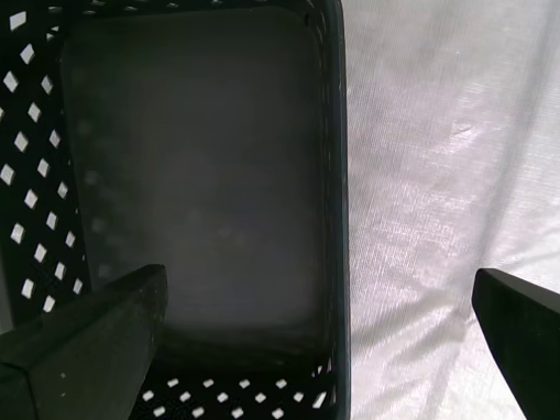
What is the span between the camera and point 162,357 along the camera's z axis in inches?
8.92

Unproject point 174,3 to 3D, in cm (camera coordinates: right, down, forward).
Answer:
(-4.4, -8.7, 17.8)

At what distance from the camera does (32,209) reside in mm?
181

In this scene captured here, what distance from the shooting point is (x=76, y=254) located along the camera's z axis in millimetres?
210

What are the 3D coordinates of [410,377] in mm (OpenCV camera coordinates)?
(67, 86, 217)

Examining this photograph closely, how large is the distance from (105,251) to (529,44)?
0.218 m

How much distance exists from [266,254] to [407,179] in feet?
0.248

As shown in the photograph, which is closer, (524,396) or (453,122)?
(524,396)

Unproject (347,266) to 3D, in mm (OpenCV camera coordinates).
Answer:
(24, 20, 152)

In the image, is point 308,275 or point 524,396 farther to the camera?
point 308,275

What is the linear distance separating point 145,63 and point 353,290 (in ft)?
0.478

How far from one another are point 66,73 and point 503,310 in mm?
202

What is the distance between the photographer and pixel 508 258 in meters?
0.198

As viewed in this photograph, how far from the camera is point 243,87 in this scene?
193 millimetres

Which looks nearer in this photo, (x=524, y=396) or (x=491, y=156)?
(x=524, y=396)

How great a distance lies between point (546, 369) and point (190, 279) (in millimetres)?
166

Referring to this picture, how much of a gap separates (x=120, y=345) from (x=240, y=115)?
0.134 metres

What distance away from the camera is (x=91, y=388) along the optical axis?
73 millimetres

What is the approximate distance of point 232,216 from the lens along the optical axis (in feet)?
0.678

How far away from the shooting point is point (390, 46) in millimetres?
183

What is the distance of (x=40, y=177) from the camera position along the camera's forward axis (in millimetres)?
186
